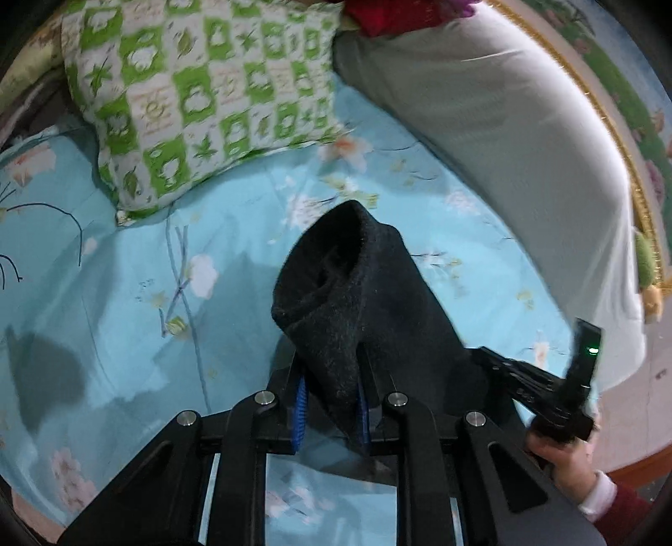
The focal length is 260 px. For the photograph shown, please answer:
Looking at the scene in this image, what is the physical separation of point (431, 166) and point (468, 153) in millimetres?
93

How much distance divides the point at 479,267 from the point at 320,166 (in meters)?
0.269

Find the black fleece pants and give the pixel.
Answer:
(357, 286)

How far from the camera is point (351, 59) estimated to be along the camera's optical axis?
391 mm

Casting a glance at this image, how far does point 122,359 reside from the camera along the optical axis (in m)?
0.138

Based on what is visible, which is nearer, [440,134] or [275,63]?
[275,63]

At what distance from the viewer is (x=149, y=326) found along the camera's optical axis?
0.159m

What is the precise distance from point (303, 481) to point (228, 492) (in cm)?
17.3

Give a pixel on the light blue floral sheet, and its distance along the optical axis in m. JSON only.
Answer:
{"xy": [125, 294], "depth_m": 0.155}

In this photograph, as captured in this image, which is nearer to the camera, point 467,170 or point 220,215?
point 220,215

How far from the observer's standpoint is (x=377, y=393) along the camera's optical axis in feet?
0.262

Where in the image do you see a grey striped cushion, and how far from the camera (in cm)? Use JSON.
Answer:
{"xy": [482, 125], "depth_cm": 37.2}

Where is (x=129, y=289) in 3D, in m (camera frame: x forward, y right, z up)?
(0.158, -0.158, -0.006)

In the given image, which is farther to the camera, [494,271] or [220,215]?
[494,271]

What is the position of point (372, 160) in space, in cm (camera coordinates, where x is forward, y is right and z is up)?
(36.8, 6.4, 18.7)

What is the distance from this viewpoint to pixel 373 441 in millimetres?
63

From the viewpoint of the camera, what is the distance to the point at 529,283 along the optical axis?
15.83 inches

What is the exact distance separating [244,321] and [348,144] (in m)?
0.309

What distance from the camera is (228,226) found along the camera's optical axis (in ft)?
0.725

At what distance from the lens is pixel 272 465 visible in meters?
0.162
